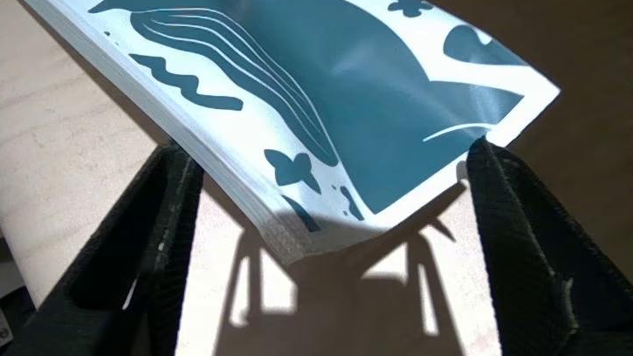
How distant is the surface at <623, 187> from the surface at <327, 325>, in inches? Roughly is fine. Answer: 5 inches.
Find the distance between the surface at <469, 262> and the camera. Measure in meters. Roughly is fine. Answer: 0.24 meters.
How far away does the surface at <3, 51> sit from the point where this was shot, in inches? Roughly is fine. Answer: 10 inches.
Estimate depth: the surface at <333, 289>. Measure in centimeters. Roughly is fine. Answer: 24 centimeters.
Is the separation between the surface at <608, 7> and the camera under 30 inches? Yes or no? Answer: Yes.
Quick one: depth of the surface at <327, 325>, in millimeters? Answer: 232 millimeters.
